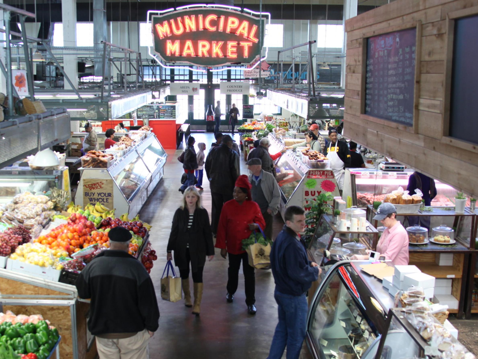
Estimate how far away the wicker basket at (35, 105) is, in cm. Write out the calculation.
Edge pixels: (23, 107), (45, 107)
Physical size ≈ 21.7 cm
Size in the image = 45 - 23 = 22 px
Focal length ≈ 560 px
Distance from the camera = focal length · physical size / size in the image = 560 · 21.7 / 22 = 552.4 cm
